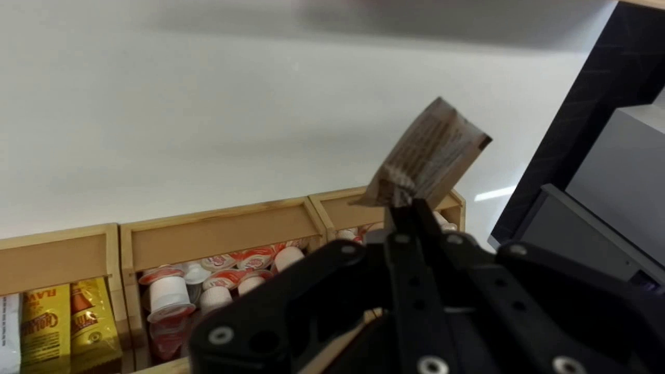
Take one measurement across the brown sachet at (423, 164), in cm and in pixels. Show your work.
True span ≈ 4.7 cm
Opposite edges: (390, 206), (463, 117)
Span in pixels = √((463 − 390)² + (206 − 117)²) = 115 px
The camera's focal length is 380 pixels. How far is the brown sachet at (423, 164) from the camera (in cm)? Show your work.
Depth = focal length × true span ÷ span in pixels = 380 × 4.7 ÷ 115 = 15.5 cm
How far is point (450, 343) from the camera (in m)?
0.075
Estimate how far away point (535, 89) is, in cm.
41.4
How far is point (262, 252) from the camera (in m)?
0.344
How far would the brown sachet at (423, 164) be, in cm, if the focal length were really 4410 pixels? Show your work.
Depth = focal length × true span ÷ span in pixels = 4410 × 4.7 ÷ 115 = 180.2 cm
